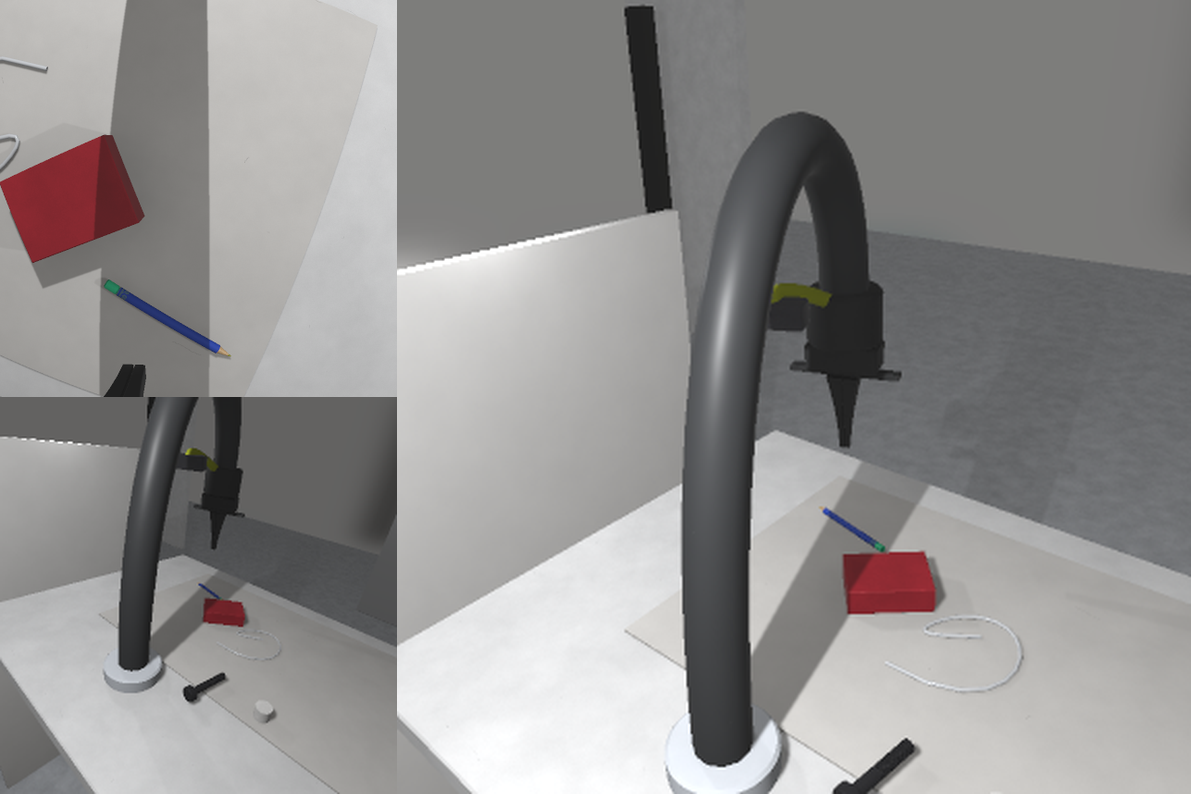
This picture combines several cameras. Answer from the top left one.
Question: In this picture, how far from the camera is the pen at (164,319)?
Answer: 29.5 cm

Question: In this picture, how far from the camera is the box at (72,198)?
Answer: 26.4 cm

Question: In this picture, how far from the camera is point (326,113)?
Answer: 27.9 cm

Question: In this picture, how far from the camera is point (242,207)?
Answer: 29.0 cm

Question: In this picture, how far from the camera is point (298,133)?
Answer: 28.2 cm

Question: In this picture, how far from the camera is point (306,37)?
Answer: 27.2 cm

